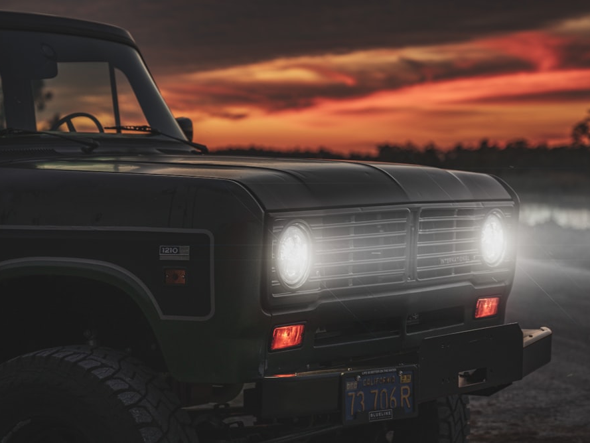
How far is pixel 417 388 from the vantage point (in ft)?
15.2

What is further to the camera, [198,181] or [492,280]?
[492,280]

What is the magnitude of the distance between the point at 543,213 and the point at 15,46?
43.6 meters

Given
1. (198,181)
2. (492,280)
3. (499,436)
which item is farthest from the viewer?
(499,436)

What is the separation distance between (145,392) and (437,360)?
1283 mm

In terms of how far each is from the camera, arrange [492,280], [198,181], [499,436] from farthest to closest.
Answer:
[499,436], [492,280], [198,181]

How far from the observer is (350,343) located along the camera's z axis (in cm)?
465

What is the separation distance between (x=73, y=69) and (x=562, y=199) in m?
53.3

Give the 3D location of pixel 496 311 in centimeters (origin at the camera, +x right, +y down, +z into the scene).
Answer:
(101, 45, 554)

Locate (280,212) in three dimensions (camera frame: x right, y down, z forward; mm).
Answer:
(-56, -33, 4230)

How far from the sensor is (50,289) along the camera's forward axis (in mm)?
4683

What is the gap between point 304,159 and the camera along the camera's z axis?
5372 millimetres

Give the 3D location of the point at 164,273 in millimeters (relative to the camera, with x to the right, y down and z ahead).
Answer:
(-492, 196, 4150)

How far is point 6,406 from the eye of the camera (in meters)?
4.36

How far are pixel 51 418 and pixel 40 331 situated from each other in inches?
29.0

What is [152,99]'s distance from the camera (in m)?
6.52

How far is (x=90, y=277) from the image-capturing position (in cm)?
430

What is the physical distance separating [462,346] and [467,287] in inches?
18.2

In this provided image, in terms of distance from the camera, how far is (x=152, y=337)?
463 centimetres

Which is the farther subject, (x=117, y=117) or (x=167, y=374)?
(x=117, y=117)

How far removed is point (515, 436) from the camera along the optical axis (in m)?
7.66

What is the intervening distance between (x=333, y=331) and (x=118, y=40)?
2.77 metres
